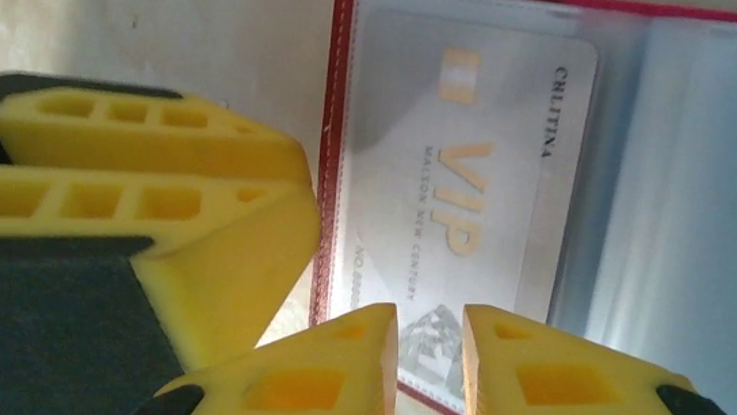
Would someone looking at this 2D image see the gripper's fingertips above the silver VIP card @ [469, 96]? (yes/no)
No
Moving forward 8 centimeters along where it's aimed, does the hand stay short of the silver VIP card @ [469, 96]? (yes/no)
No
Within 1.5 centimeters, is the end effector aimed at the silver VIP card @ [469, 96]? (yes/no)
No
